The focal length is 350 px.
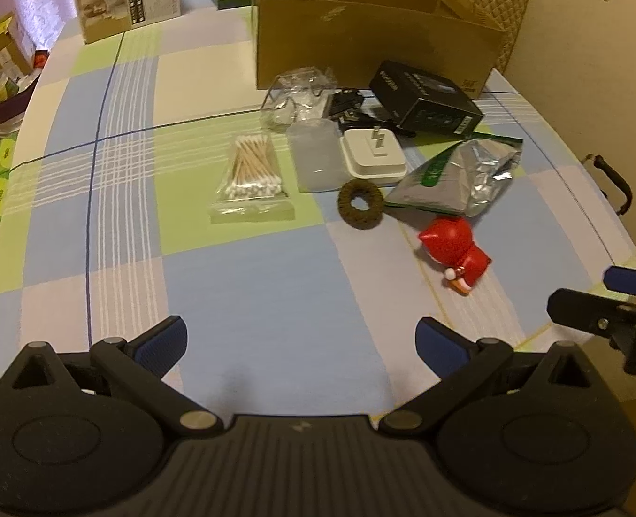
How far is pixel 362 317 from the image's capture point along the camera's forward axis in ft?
0.91

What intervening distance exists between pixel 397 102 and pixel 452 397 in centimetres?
34.3

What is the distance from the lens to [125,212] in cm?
29.3

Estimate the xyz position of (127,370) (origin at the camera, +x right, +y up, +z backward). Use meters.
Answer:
(-0.047, -0.029, -0.075)

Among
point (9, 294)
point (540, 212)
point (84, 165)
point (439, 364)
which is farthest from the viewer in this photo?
point (540, 212)

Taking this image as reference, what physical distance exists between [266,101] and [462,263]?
265 mm

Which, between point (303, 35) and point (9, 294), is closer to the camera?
point (9, 294)

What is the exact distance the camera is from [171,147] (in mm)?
338

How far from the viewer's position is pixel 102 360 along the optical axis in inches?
3.05

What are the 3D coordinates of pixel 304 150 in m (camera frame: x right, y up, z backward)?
(-0.013, 0.109, -0.344)

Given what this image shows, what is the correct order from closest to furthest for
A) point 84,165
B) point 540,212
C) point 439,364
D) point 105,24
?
point 439,364, point 84,165, point 540,212, point 105,24

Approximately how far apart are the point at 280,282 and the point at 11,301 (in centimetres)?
25.5

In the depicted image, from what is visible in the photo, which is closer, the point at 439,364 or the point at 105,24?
the point at 439,364

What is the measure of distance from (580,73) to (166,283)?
112.2 cm

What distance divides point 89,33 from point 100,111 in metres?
0.23

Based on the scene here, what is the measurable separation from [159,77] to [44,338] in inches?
14.17

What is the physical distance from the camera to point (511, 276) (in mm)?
315

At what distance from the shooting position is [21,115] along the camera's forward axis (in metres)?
0.70

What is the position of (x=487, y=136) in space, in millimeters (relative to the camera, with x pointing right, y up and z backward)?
(206, 142, -368)

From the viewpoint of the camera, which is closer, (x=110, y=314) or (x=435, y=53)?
(x=110, y=314)

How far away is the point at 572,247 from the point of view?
34.7 centimetres

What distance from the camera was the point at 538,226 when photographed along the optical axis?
0.35 meters

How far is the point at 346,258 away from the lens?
0.988ft
